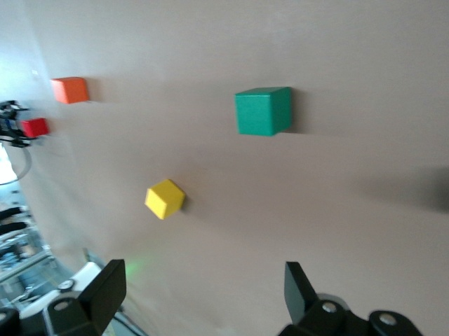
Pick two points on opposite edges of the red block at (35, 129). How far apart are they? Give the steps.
Physical size ≈ 5.1 cm
Edge pixels: (33, 119), (37, 136)
Apparent size = √((37 - 33)² + (136 - 119)²) = 17 px
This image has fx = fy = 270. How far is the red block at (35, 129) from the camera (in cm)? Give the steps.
Depth = focal length × physical size / apparent size = 270 × 5.1 / 17 = 81.0 cm
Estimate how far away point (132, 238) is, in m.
0.752
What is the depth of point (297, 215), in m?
0.385
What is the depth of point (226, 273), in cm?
54.1
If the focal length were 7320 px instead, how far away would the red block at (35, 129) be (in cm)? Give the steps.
Depth = focal length × physical size / apparent size = 7320 × 5.1 / 17 = 2196.0 cm
